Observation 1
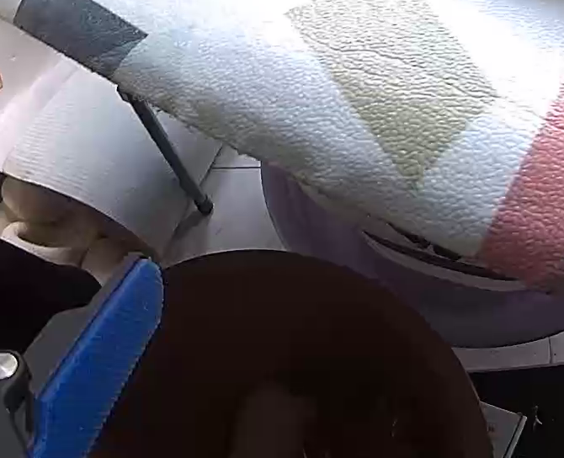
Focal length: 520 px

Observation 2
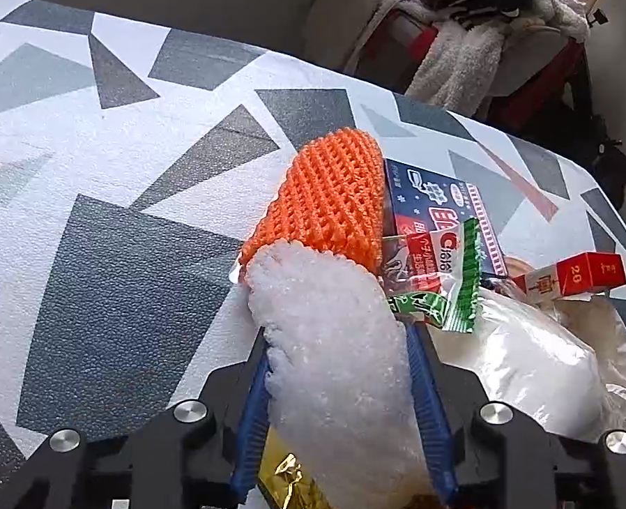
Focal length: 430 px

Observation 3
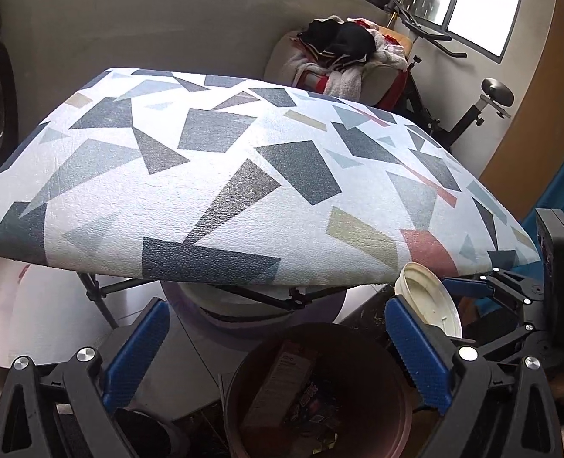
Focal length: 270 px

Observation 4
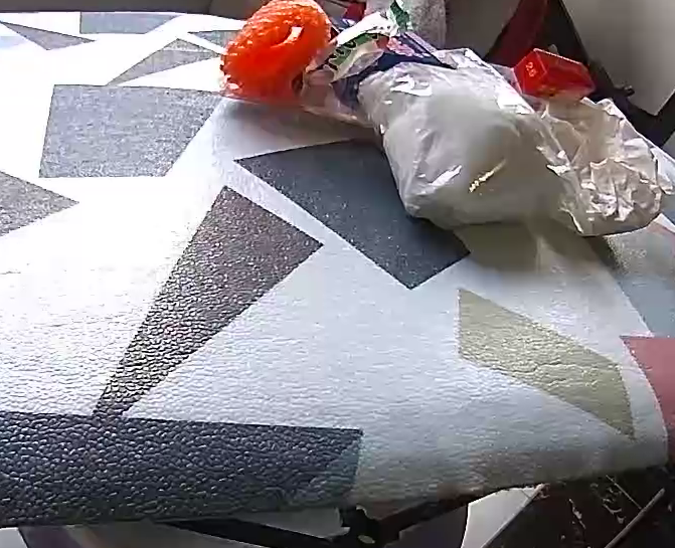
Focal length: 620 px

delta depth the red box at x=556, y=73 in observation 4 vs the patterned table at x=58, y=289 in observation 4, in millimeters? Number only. 191
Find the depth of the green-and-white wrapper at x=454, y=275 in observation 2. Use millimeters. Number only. 198
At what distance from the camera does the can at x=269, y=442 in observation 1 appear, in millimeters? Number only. 421
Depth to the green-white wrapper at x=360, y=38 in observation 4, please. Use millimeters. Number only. 351
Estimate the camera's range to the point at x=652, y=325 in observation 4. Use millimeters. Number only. 307
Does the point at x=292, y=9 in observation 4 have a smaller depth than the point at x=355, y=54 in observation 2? Yep
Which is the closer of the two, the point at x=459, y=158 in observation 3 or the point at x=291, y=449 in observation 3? point at x=291, y=449 in observation 3
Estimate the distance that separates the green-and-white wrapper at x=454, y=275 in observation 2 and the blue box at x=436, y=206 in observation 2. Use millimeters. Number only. 81
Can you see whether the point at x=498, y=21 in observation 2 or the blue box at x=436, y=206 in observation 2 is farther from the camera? point at x=498, y=21 in observation 2
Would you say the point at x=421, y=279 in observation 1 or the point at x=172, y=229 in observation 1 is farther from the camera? point at x=172, y=229 in observation 1
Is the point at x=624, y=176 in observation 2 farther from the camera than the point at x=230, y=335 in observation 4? Yep
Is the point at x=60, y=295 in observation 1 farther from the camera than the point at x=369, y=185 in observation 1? Yep
